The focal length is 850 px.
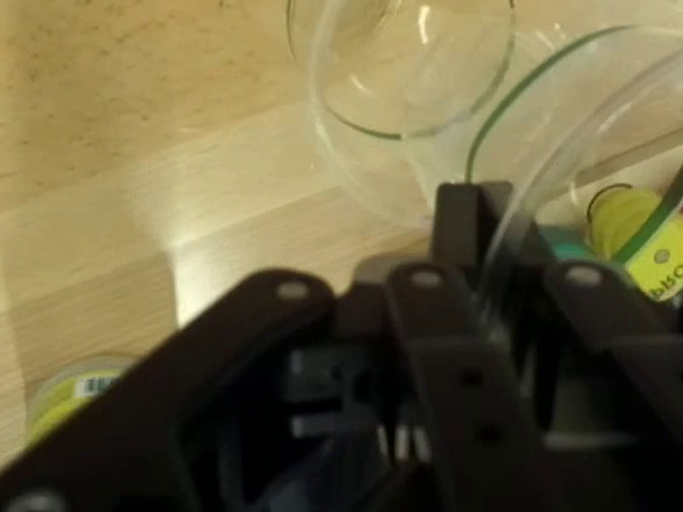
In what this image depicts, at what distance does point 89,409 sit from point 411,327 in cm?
4.2

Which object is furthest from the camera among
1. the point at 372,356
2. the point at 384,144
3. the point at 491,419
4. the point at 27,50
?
the point at 384,144

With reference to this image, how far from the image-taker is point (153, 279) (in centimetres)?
34.9

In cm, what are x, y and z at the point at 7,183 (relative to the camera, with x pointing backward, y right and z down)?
(-32.2, -12.7, -2.8)

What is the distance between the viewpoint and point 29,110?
31.2cm

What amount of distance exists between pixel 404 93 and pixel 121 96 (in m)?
0.108

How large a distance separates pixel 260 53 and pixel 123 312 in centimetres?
12.1

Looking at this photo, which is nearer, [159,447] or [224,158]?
[159,447]

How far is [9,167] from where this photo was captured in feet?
1.050

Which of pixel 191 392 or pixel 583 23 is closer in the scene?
pixel 191 392

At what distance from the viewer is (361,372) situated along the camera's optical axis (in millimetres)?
121

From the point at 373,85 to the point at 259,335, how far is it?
229 mm

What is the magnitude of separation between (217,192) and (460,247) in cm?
20.6

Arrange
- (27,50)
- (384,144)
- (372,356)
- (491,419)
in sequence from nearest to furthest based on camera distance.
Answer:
(491,419) → (372,356) → (27,50) → (384,144)

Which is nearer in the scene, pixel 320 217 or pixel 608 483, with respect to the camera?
pixel 608 483

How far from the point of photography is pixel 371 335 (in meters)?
0.121

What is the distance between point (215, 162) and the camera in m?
0.331

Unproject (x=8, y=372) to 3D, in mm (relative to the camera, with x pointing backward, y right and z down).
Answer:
(-356, -138, 48)

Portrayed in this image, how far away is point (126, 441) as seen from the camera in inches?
3.62

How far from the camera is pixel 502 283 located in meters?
0.141

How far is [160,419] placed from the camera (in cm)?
9.5

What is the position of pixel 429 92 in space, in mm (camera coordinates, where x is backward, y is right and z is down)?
(-331, 34, -65)
